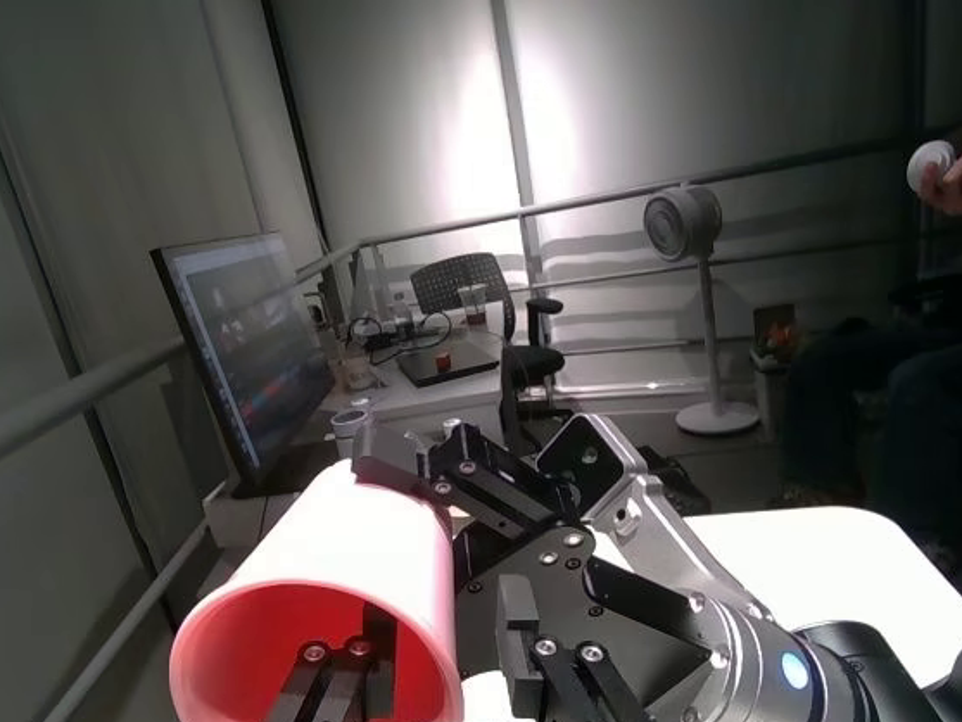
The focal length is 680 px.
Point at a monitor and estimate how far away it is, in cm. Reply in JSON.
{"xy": [232, 289], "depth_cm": 113.2}
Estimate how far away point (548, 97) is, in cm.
285.4
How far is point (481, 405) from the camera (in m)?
1.535
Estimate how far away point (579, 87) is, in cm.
280.8
